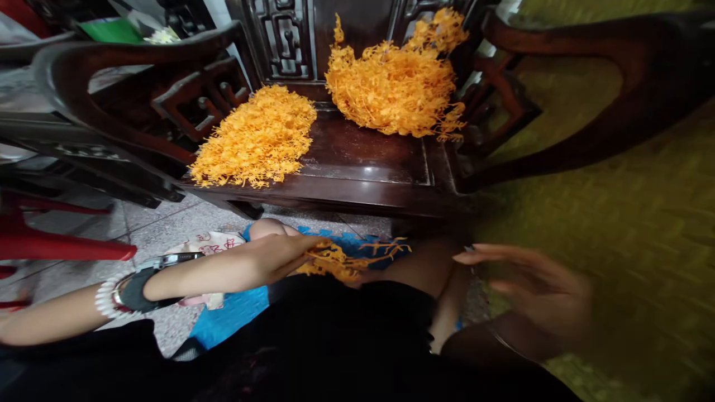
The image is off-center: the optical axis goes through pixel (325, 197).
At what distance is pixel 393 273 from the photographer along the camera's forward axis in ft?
1.575

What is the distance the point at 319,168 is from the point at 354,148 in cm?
11.9

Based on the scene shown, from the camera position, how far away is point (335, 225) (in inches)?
26.15

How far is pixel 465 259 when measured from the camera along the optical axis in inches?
7.02

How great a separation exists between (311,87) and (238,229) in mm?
702

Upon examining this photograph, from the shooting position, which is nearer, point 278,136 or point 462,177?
point 462,177

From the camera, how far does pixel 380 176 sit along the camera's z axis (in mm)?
384

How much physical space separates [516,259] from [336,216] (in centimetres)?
54.2

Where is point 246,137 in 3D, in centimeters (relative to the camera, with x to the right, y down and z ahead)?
(-15.9, -16.2, 35.7)

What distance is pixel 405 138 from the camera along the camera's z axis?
455mm

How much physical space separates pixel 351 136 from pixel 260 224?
437 mm

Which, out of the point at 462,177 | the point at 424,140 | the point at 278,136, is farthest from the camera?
the point at 424,140

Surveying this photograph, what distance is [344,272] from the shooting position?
0.765 feet

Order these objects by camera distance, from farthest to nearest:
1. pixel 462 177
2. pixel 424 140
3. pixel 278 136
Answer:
1. pixel 424 140
2. pixel 278 136
3. pixel 462 177

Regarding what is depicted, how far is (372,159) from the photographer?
0.417m

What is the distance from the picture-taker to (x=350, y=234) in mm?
635

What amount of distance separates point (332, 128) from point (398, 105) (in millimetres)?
179

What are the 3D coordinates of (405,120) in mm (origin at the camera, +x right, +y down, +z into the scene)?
(186, -236, 403)

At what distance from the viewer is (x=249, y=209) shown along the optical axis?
61.7 cm

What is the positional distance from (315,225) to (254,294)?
0.332 metres

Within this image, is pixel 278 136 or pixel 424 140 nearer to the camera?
pixel 278 136

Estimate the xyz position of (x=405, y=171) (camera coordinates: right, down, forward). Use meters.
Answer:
(0.177, -0.077, 0.387)
